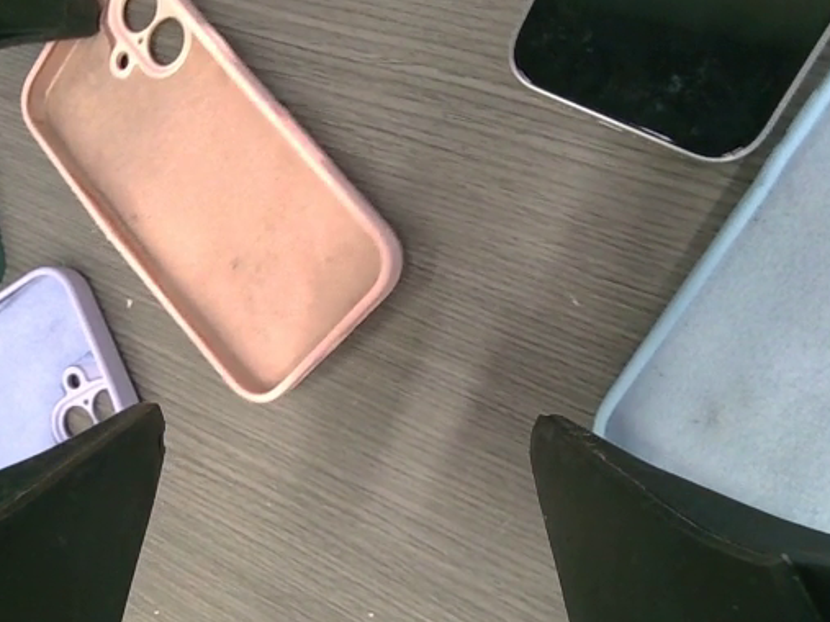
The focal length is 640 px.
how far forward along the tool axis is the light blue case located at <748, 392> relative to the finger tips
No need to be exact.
18 millimeters

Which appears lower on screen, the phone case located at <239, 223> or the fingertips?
The fingertips

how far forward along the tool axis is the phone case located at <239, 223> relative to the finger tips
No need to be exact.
88 millimeters

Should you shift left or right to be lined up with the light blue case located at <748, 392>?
Right

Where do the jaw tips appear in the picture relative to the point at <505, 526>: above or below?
Above

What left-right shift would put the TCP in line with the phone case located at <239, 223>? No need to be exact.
37 millimeters left

